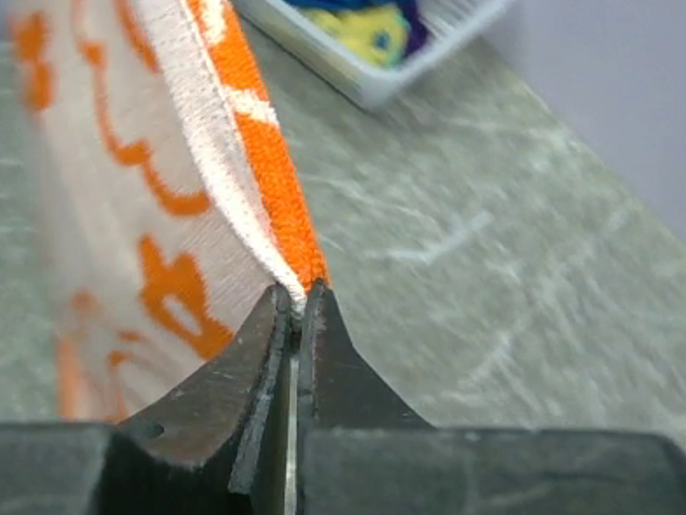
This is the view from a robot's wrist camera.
How far is the spot at pixel <353, 192> to the spot at pixel <168, 18>?
A: 584 mm
B: 280 mm
C: 134 mm
Answer: A
Is the spot at pixel <629, 419> more remote from the camera than the spot at pixel <168, 18>?
A: Yes
B: No
Answer: A
If I drew a straight line from the spot at pixel <514, 191> to the spot at pixel <184, 75>, how long would it be?
A: 367 mm
B: 207 mm
C: 1159 mm
D: 652 mm
Answer: D
